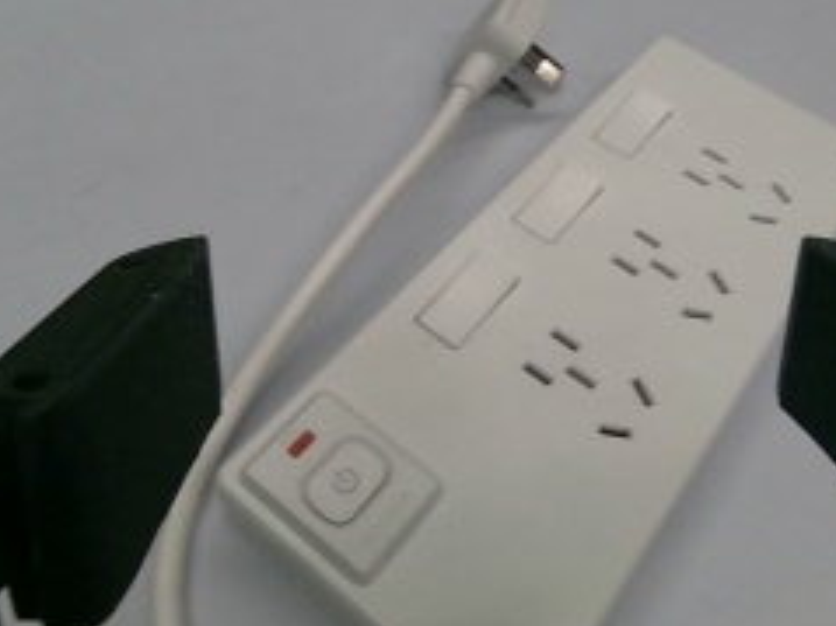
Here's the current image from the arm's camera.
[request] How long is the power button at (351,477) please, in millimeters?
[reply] My estimate is 19 millimeters.
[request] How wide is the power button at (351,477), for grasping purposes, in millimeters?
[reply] Close to 13 millimeters.
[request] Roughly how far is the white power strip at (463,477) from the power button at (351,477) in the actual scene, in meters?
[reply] Straight line: 0.025 meters.
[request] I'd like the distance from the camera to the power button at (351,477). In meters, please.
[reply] 0.168 meters, roughly.
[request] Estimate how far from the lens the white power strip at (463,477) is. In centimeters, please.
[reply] Somewhere near 17.2 centimeters.
